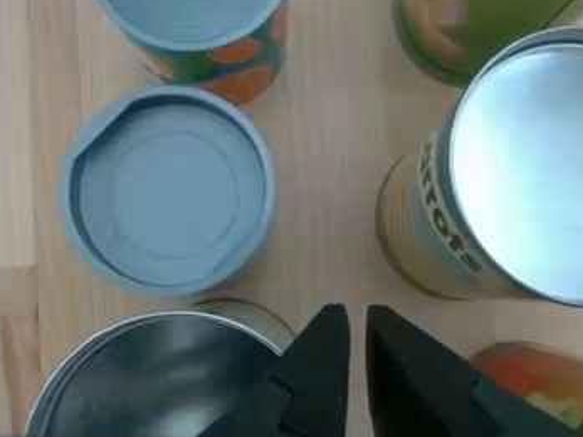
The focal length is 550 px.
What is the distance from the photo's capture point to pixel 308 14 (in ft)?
0.79

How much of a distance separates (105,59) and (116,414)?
0.20 m

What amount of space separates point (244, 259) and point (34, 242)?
0.481 feet

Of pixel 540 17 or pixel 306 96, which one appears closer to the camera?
pixel 540 17

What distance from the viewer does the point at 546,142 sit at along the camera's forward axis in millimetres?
137

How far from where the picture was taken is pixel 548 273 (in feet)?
0.43

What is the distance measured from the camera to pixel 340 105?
23.5cm

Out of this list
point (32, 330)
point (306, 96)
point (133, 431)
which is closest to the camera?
point (133, 431)

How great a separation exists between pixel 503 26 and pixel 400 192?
65mm

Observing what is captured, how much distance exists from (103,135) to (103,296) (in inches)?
4.44

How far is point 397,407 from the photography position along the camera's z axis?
0.08m

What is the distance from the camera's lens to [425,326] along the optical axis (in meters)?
0.22

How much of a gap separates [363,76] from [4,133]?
0.577 feet

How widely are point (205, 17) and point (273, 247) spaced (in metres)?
0.09

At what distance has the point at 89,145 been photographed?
171 mm

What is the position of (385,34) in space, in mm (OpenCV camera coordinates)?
(41, -80, 240)

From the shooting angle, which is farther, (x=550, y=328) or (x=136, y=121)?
(x=550, y=328)

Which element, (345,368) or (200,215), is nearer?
(345,368)

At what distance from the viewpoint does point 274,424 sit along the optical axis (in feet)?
0.20

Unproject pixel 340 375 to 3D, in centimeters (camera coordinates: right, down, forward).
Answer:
(0.7, 2.2, 7.5)

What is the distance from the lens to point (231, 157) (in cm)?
17.7

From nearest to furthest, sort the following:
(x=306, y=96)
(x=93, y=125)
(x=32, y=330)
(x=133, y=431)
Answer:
(x=133, y=431), (x=93, y=125), (x=306, y=96), (x=32, y=330)

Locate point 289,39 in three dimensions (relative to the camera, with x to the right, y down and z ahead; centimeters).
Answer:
(-0.1, -7.6, 23.8)
